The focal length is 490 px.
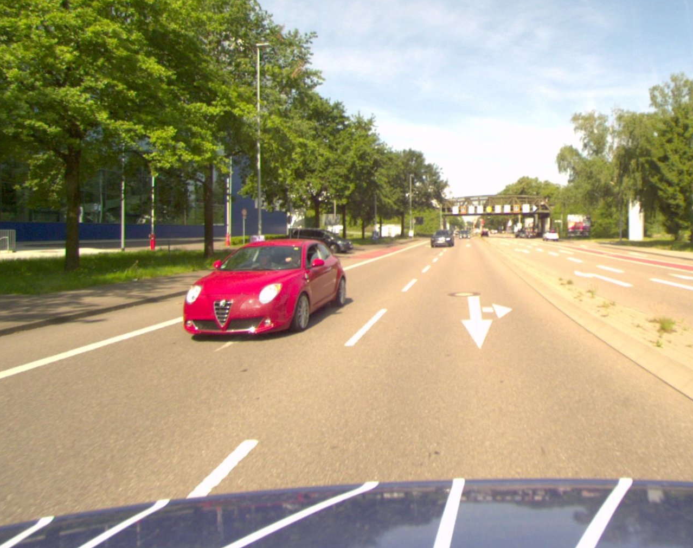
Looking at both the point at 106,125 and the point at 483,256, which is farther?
the point at 483,256

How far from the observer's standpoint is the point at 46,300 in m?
13.5

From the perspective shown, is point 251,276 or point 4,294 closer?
point 251,276

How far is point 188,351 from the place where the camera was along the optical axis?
8.01 m

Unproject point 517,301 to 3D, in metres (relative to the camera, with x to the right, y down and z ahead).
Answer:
(3.97, 0.64, 10.78)

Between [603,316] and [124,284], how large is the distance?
13.6 m

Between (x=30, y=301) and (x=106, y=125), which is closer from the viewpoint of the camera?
(x=30, y=301)

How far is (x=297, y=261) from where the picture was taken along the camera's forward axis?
31.2 feet

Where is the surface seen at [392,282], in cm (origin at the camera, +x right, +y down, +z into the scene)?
(169, 26, 1611)

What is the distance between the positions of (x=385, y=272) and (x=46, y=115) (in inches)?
450

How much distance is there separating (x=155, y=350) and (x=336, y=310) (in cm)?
343

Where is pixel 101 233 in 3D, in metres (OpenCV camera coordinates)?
(-21.89, -4.16, 53.19)

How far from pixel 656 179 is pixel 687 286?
2743 cm

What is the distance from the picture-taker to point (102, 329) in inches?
406

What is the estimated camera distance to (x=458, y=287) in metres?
13.9

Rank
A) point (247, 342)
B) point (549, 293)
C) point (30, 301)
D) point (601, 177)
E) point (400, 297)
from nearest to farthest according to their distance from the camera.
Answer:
point (247, 342)
point (549, 293)
point (400, 297)
point (30, 301)
point (601, 177)

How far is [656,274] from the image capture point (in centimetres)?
1675

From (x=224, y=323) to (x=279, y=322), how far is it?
0.73 m

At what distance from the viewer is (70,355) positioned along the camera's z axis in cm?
829

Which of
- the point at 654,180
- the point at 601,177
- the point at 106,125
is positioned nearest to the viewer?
the point at 106,125

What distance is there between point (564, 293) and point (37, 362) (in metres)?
9.14

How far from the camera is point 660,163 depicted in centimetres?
3428

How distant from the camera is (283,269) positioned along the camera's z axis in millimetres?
8904
